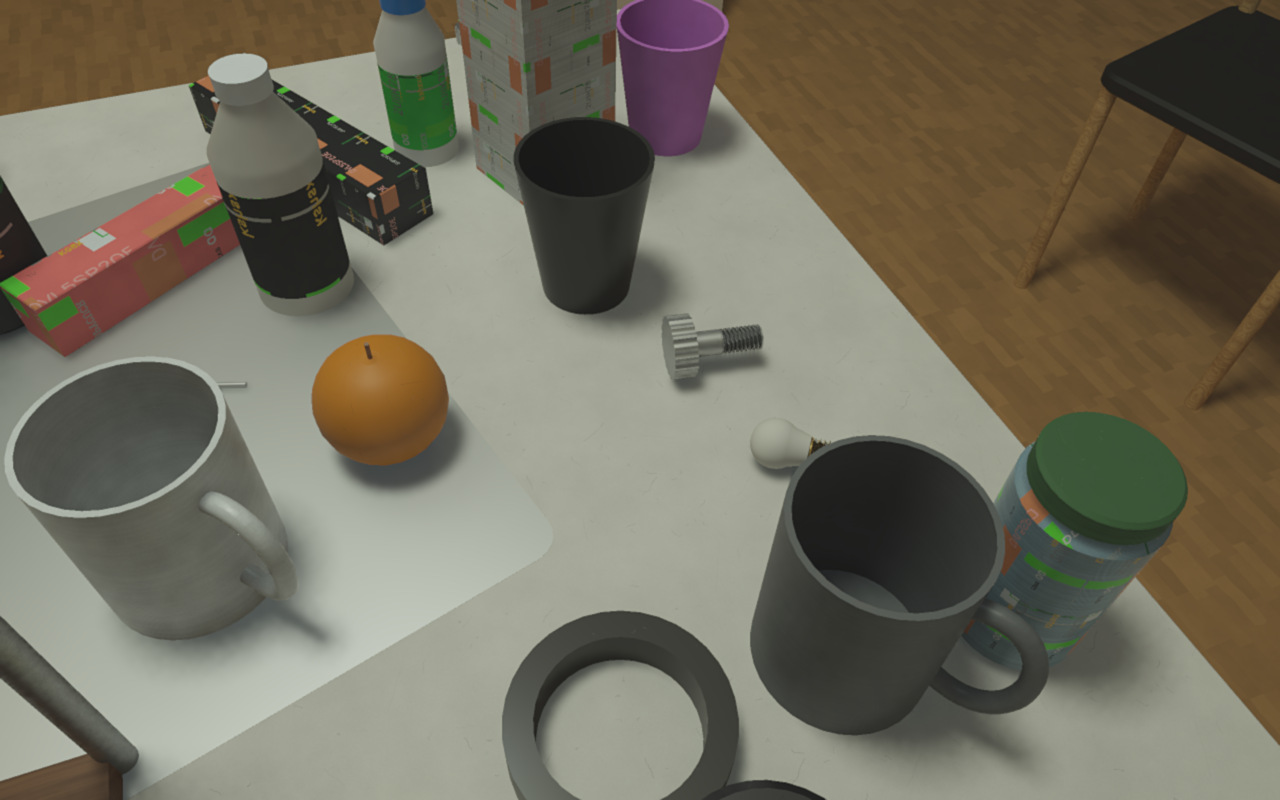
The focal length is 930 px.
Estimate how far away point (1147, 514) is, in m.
0.359
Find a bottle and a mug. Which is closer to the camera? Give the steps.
Bottle: pixel (276, 192), depth ≈ 52.2 cm
Mug: pixel (168, 532), depth ≈ 38.9 cm
Comparison: 38.9 < 52.2
Closer to the camera: mug
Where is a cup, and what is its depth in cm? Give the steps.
Location: (584, 228)
Opposite edges: (574, 117), (617, 305)
Span in pixels = √((617 − 574)² + (305 − 117)²) = 193 px
True span ≈ 11.9 cm
Depth = focal length × true span ÷ span in pixels = 930 × 11.9 ÷ 193 = 57.3 cm
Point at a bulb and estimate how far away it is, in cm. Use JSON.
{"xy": [782, 444], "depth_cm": 50.6}
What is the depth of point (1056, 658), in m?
0.439
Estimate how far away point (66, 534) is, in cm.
37.9
